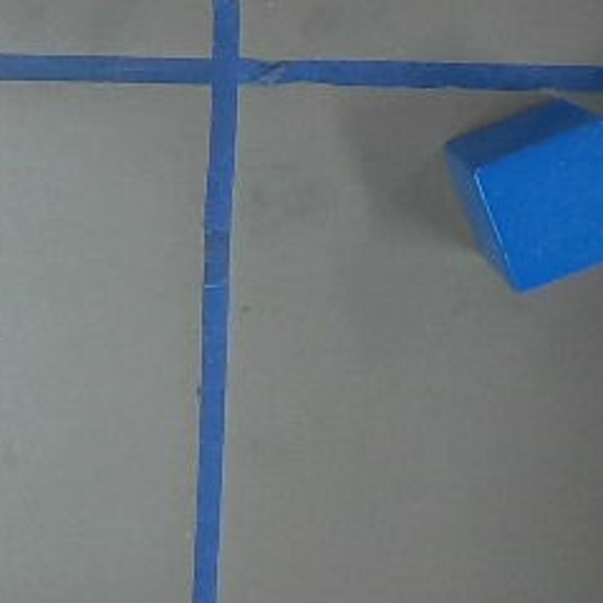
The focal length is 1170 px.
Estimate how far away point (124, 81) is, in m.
0.447
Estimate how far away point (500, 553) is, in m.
0.489
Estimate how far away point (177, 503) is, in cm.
48.5
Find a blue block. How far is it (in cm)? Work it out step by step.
Location: (543, 182)
Opposite edges: (517, 116), (577, 272)
Span in the image = √((577 - 517)² + (272 - 116)²) = 167 px
Actual span ≈ 6.1 cm
Depth = focal length × actual span / span in the image = 1170 × 6.1 / 167 = 42.7 cm
